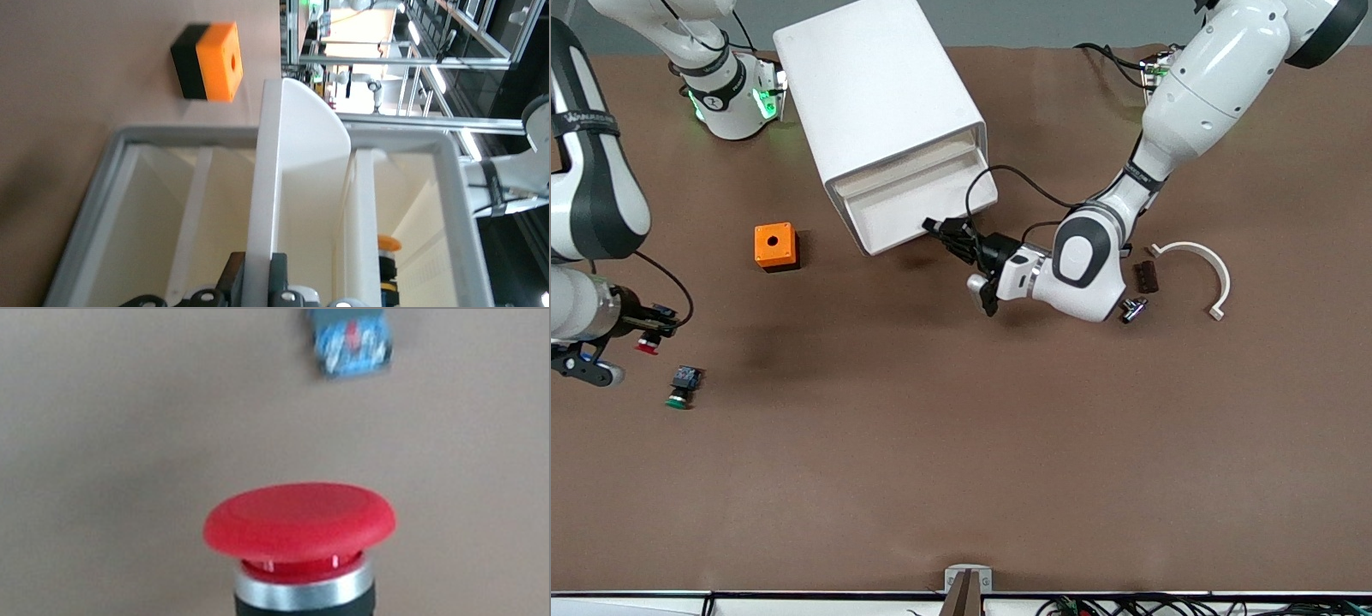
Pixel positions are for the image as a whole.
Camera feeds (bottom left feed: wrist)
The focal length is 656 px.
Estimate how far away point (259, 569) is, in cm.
13.4
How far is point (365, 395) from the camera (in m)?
0.34
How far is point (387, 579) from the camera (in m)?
0.38
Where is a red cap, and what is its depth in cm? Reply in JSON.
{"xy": [301, 525], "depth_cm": 12.9}
